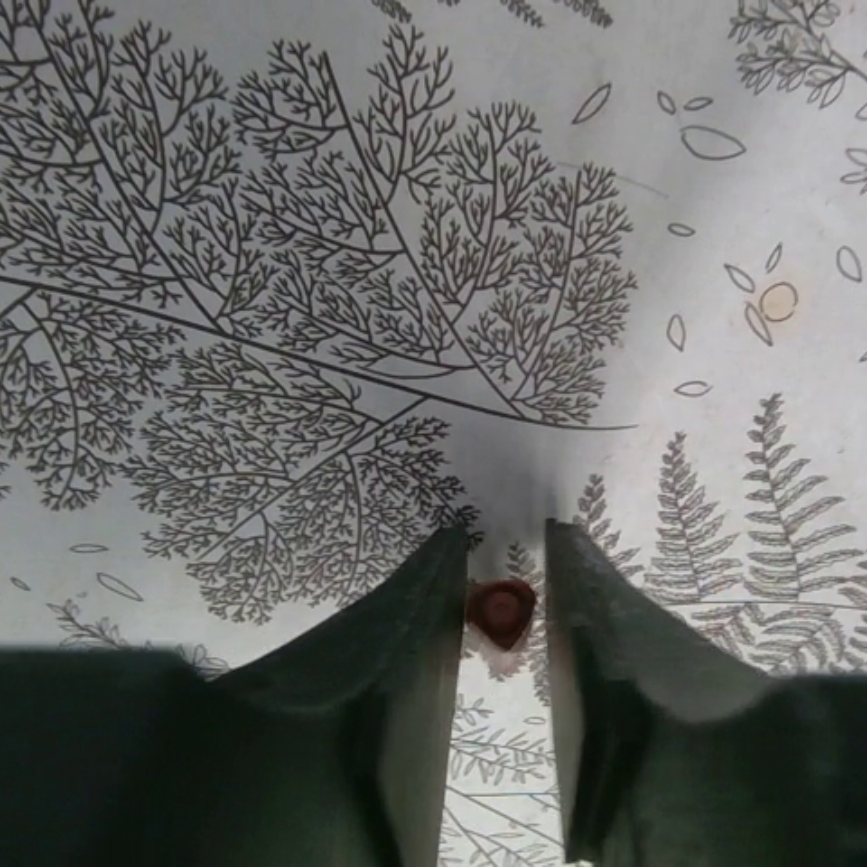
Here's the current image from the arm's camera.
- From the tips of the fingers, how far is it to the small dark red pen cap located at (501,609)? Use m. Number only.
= 0.015
